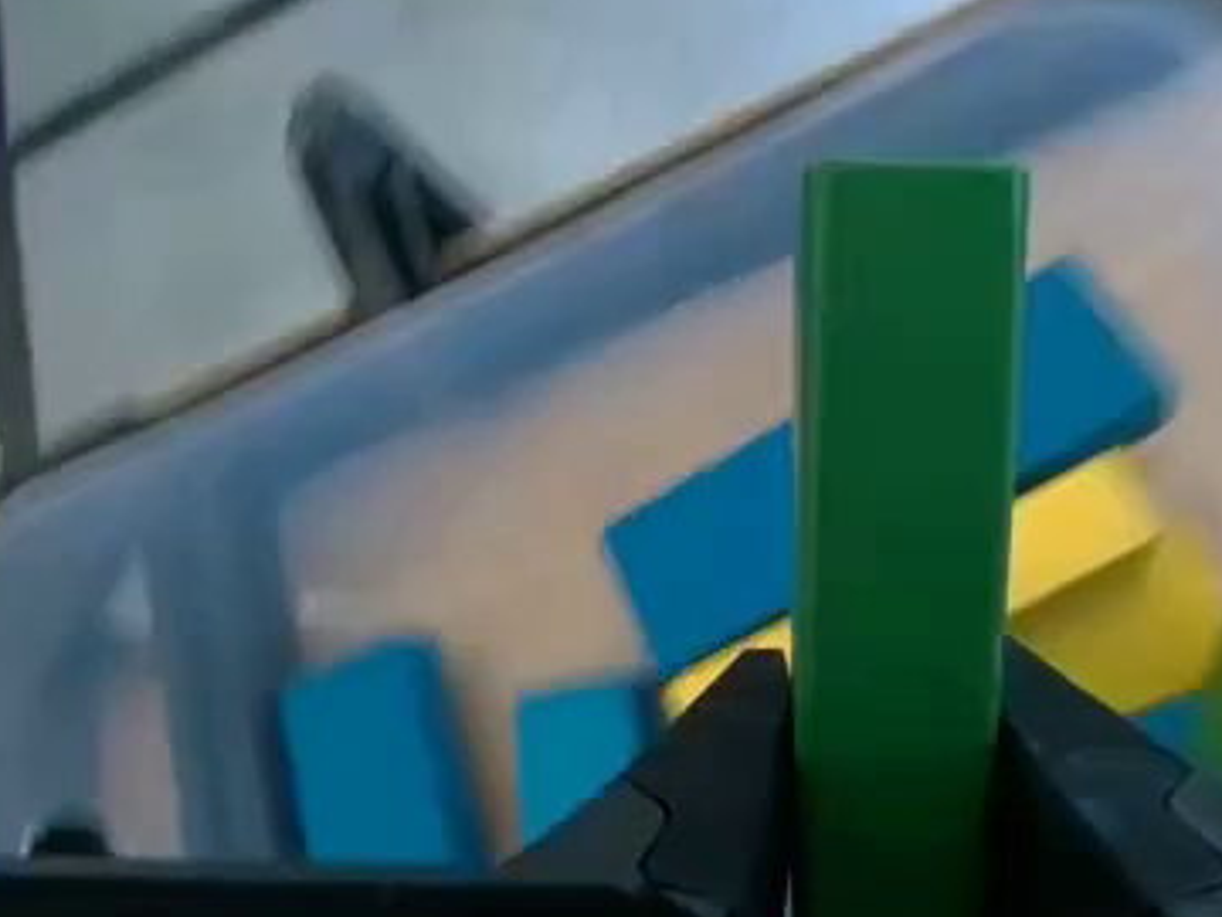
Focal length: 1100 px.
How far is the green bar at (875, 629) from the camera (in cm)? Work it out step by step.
Physical size ≈ 1.4 cm
Edges: (796, 626), (999, 636)
Size in the image = √((999 - 796)² + (636 - 626)²) = 203 px
Depth = focal length × physical size / size in the image = 1100 × 1.4 / 203 = 7.6 cm
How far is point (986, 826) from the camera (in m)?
0.08
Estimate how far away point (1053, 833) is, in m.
0.07
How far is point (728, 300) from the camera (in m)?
0.23
